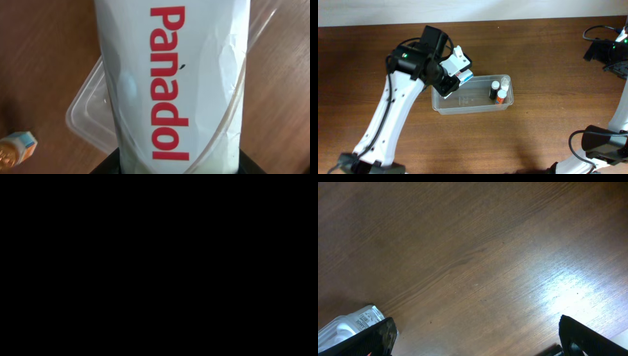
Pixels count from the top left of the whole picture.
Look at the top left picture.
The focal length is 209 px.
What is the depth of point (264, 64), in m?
0.34
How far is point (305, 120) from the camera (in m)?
0.35
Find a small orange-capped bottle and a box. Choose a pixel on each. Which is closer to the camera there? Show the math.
Small orange-capped bottle: at (9, 151), depth ≈ 28.6 cm
Box: at (175, 72), depth ≈ 6.3 cm
Comparison: 6.3 < 28.6
Closer: box
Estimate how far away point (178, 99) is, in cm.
6.3
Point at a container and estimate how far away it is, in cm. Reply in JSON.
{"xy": [88, 116], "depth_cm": 25.9}
